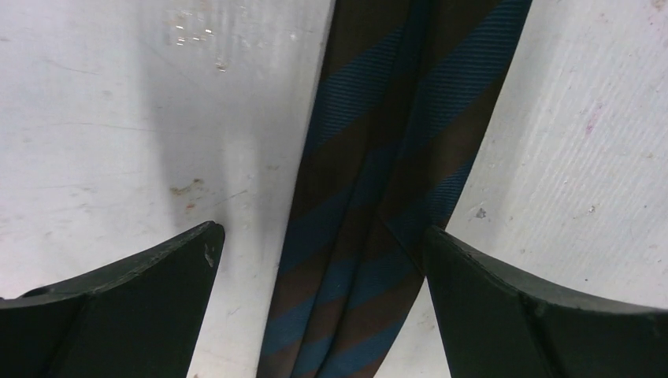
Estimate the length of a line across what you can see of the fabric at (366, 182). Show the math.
Real size ≈ 6.7 cm
Edges: (299, 167), (455, 202)
Size in pixels = √((455 − 299)² + (202 − 167)²) = 160 px
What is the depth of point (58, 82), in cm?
12.4
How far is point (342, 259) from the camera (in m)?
0.159
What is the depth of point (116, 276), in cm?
8.6
